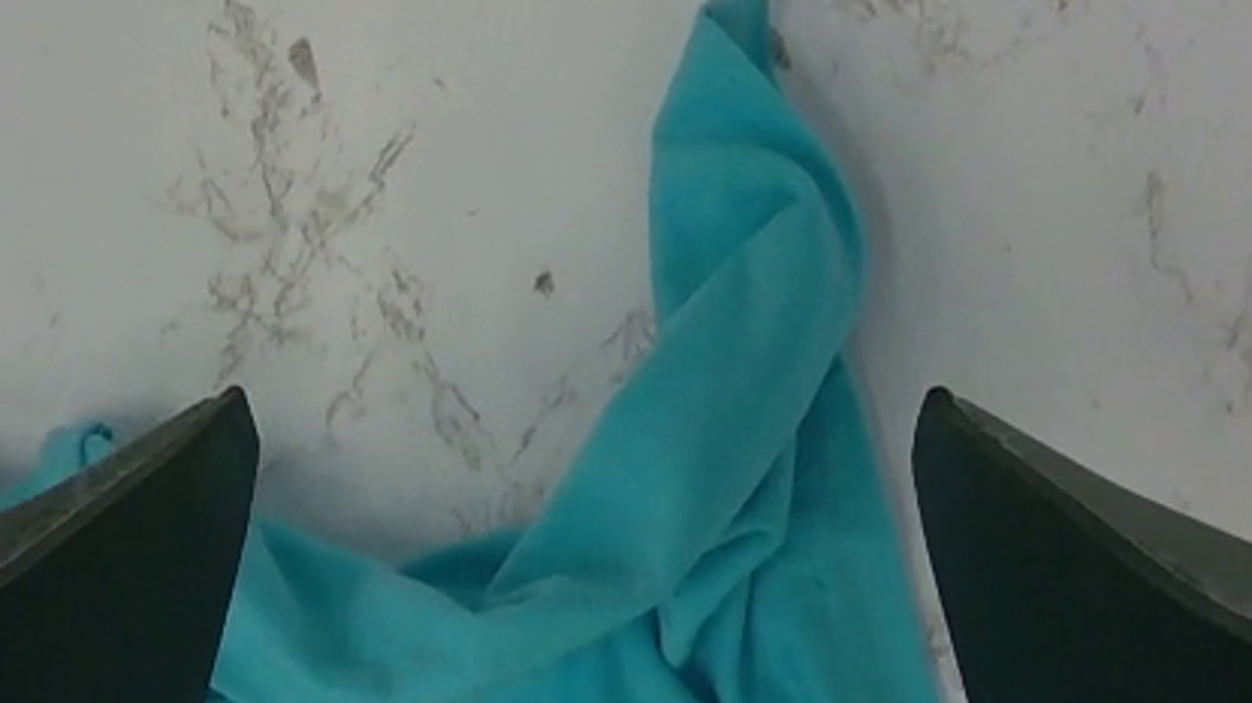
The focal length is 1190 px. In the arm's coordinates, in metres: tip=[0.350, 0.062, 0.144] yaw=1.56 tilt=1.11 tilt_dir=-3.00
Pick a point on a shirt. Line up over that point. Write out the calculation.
Shirt: at (752, 411)
Where the gripper would land: (721, 464)
Gap right in the image ≈ 0.006 m
Gap up in the image ≈ 0.011 m
Image right, in the arm's axes = (cos(yaw), sin(yaw)) = (cos(1.56), sin(1.56)) = (0.011, 1.000)
Image up, in the arm's axes = (-sin(yaw), cos(yaw)) = (-1.000, 0.011)
Move = gap right · image right + gap up · image up = 0.006 · (0.011, 1.000) + 0.011 · (-1.000, 0.011) = (-0.011, 0.006) m
New position = tip + move = (0.350, 0.062) + (-0.011, 0.006) = (0.339, 0.068) m
Length of the move = √((-0.011)² + 0.006²) = 0.013 m
Already lined up (within 0.02 m)? 0.013 < 0.02, so yes
